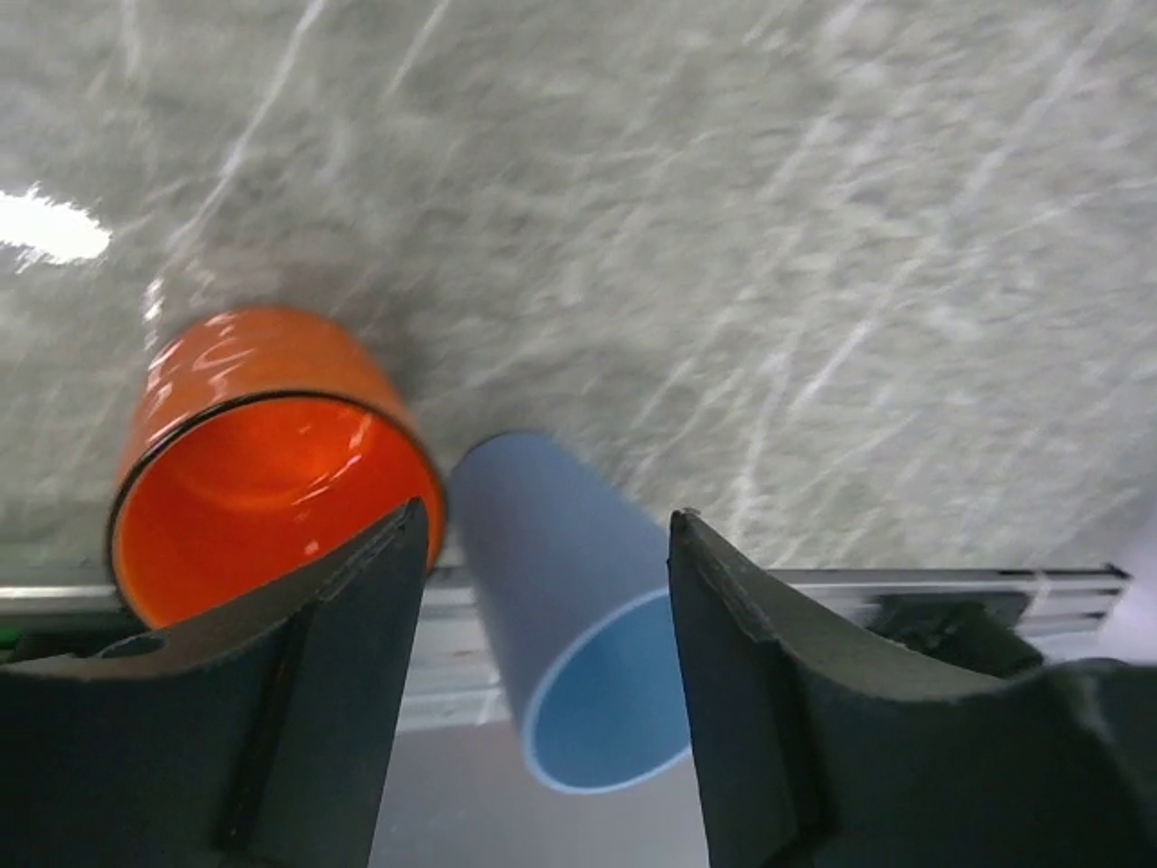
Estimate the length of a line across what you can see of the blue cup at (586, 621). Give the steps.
True size ≈ 14.1 cm
Opposite edges: (534, 435), (632, 783)
Size in pixels = √((632 − 534)² + (783 − 435)²) = 362 px
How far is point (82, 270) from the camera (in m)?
0.215
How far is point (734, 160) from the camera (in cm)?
29.7
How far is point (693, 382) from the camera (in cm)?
34.3
